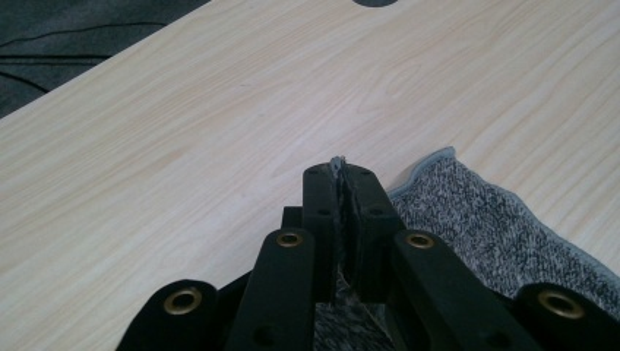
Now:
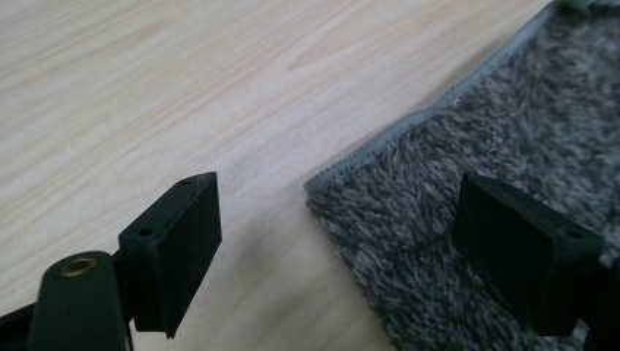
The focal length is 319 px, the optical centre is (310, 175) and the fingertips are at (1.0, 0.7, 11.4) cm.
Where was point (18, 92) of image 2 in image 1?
[87, 207]
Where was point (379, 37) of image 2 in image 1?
[331, 149]
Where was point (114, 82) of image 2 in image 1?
[153, 194]
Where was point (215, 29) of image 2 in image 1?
[219, 151]
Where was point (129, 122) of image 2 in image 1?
[165, 223]
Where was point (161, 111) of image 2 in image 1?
[185, 214]
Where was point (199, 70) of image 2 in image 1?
[210, 182]
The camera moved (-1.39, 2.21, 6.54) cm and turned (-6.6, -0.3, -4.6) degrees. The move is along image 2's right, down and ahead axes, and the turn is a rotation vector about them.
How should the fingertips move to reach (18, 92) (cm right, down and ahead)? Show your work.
Same point in image 1: (87, 207)
Lens distortion: small
Without the rotation = (87, 207) rotated by (6.6, 0.3, 4.6) degrees = (89, 152)
Disparity in x = 89 − 18 = 71 px
Pixels from centre = 89 − 310 = -221 px
Depth = (focal length × move right − pixels from centre × move ahead) ÷ disparity = (319 × (-1.39) − (-221) × 6.54) ÷ 71 = (-443.41 − (-1445.34)) ÷ 71 = 1001.93 ÷ 71 = 14.1 cm
Right of the camera = (x − centre x) × depth ÷ focal length = (18 − 310) × 14.1 ÷ 319 = -12.9 cm
Down from the camera = (y − centre y) × depth ÷ focal length = (92 − 175) × 14.1 ÷ 319 = -3.7 cm
Offset = (right, down, depth) − fingertips = (-12.9, -3.7, 14.1) − (1.0, 0.7, 11.4) = (-13.9, -4.4, 2.7) cm
Would the fingertips close on that exact spot? no
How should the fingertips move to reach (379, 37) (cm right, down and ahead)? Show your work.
Same point in image 1: (331, 149)
Lens distortion: small
Without the rotation = (331, 149) rotated by (6.6, 0.3, 4.6) degrees = (337, 113)
Disparity in y = 113 − 37 = 76 px
Pixels from centre = 113 − 175 = -62 px
Depth = (focal length × move down − pixels from centre × move ahead) ÷ disparity = (319 × 2.21 − (-62) × 6.54) ÷ 76 = (704.99 − (-405.48)) ÷ 76 = 1110.47 ÷ 76 = 14.6 cm
Right of the camera = (x − centre x) × depth ÷ focal length = (379 − 310) × 14.6 ÷ 319 = 3.2 cm
Down from the camera = (y − centre y) × depth ÷ focal length = (37 − 175) × 14.6 ÷ 319 = -6.3 cm
Offset = (right, down, depth) − fingertips = (3.2, -6.3, 14.6) − (1.0, 0.7, 11.4) = (2.2, -7.0, 3.2) cm
Would the fingertips close on that exact spot? no
